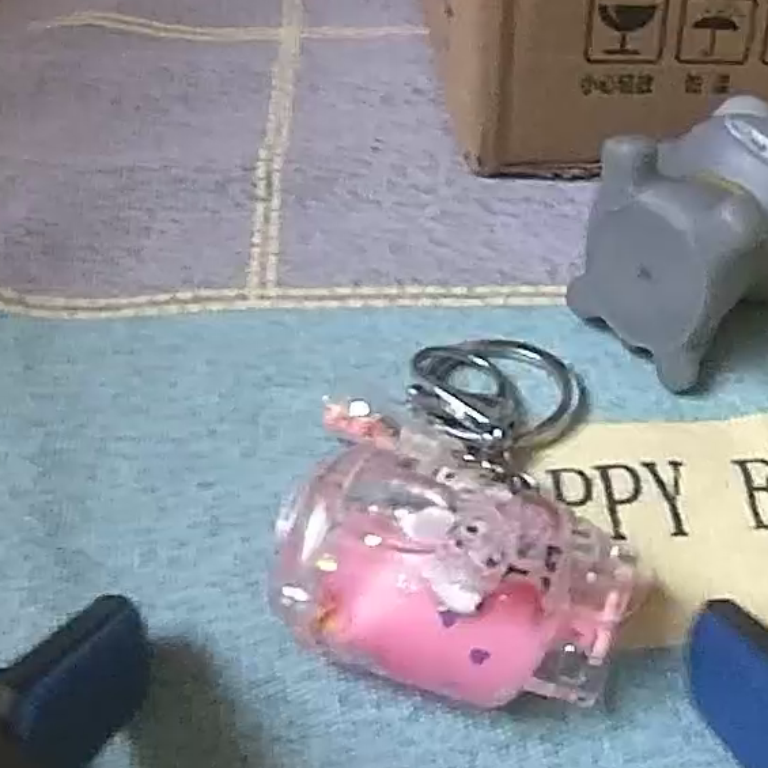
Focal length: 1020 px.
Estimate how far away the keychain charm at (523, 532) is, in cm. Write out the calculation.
Real size ~ 4.8 cm
Endpoints: (320, 465), (639, 571)
Size in pixels = sqrt((639 - 320)**2 + (571 - 465)**2) = 336 px
Distance = focal length * real size / size in pixels = 1020 * 4.8 / 336 = 14.6 cm
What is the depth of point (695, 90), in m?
0.247
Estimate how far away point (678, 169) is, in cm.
20.6
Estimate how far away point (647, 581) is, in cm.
16.9
